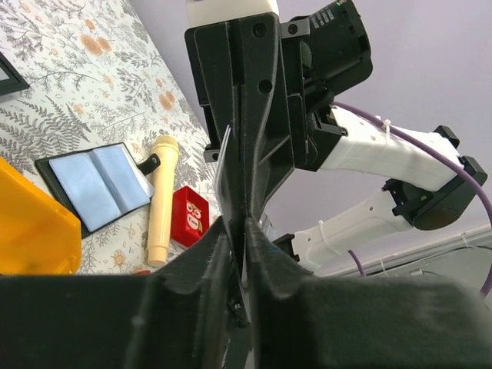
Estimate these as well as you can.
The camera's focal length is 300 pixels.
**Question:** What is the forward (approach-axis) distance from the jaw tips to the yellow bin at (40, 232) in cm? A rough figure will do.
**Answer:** 6

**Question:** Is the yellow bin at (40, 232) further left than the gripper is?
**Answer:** yes

